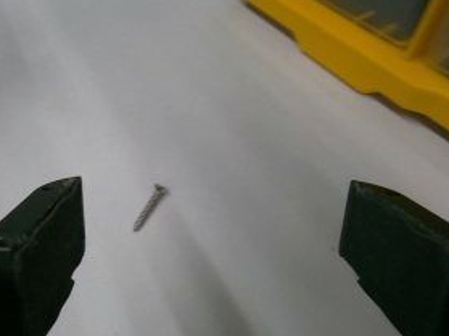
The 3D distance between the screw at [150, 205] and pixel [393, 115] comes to 132 millimetres.
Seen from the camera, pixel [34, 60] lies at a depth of 235 millimetres.
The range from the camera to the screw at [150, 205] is 165 millimetres.
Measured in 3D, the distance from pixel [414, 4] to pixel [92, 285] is 188 millimetres.
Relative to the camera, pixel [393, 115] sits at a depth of 192 millimetres.
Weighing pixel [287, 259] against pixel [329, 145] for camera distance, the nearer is pixel [287, 259].
